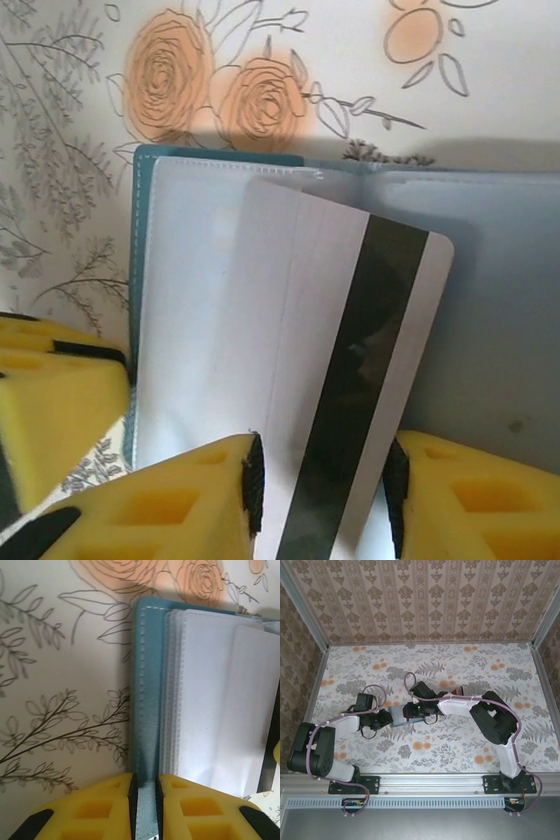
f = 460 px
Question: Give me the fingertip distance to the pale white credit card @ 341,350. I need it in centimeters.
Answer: 2.2 cm

